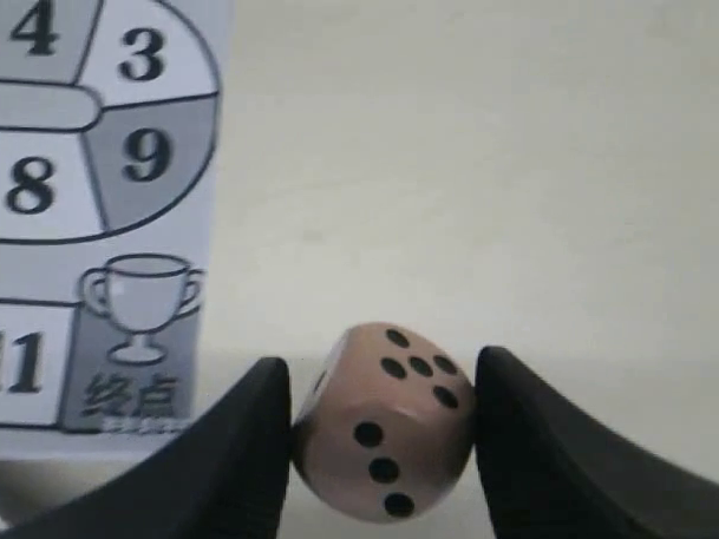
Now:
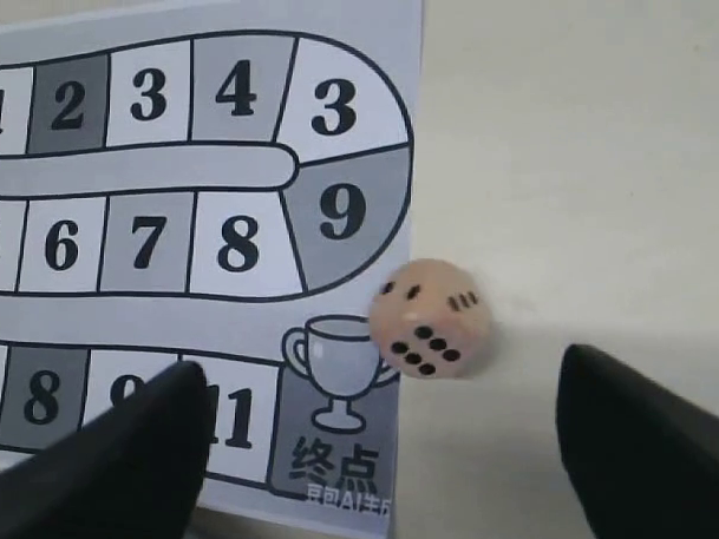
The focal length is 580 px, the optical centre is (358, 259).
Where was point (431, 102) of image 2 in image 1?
[237, 61]
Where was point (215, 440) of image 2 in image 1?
out of view
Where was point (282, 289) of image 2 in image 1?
[79, 230]
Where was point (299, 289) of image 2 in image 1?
[98, 230]
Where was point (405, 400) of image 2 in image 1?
[205, 327]
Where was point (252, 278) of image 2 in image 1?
[45, 221]
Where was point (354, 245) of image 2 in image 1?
[159, 188]
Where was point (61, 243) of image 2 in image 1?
out of view
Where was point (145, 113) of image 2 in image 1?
out of view
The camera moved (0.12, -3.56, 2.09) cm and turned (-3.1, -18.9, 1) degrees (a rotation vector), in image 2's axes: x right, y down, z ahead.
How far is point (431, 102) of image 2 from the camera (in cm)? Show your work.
In image 1: (237, 61)
Lens distortion: small
Corrected for the turn = (237, 61) rotated by (3.1, 18.9, -1) degrees = (426, 29)
Disparity in y = 29 - 102 = -73 px
Pixels from centre = 29 - 259 = -230 px
Depth = (focal length * move down - pixels from centre * move ahead) / disparity = (580 * (-3.56) - (-230) * 2.09) / (-73) = (-2064.8 - (-480.7)) / (-73) = -1584.1 / (-73) = 21.7 cm
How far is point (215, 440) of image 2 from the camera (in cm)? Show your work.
In image 1: out of view, so can't triangulate
Depth ~ 23.4 cm
